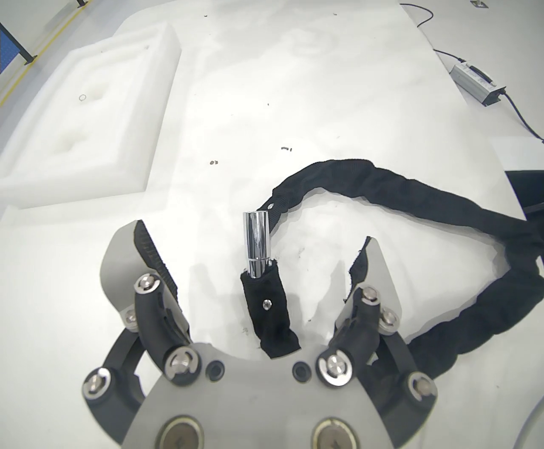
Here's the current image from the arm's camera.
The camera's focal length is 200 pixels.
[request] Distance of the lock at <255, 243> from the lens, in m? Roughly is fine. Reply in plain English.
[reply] In camera coordinates, the lock at <255, 243> has a depth of 0.14 meters.
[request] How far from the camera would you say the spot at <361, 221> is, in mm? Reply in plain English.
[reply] The spot at <361, 221> is at a depth of 173 millimeters.
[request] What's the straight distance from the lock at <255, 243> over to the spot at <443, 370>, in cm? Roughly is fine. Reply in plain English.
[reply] The straight-line distance between the lock at <255, 243> and the spot at <443, 370> is 14 centimeters.
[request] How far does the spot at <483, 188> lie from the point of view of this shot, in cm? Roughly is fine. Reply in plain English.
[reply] The range from the camera to the spot at <483, 188> is 17 centimeters.
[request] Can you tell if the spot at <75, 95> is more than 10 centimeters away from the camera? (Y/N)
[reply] Y
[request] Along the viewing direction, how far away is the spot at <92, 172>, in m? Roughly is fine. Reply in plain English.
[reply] From the viewpoint of this photo, the spot at <92, 172> is 0.19 meters away.
